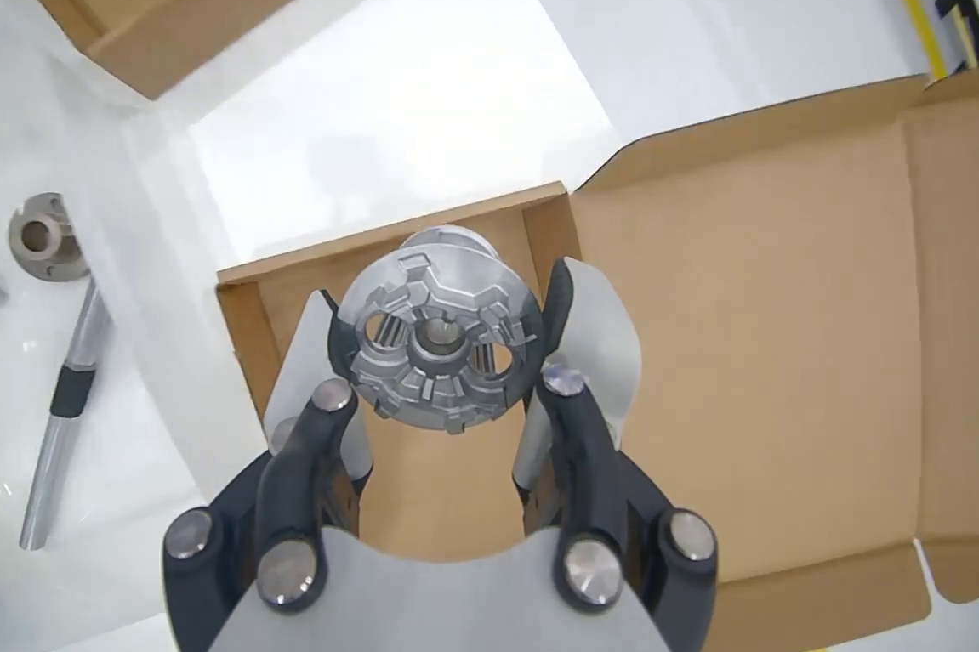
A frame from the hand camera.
**Must the round flange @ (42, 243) go left or right to be in the horizontal centre of the picture?**
right

**Does the round flange measure narrower than 2 centimetres?**
nope

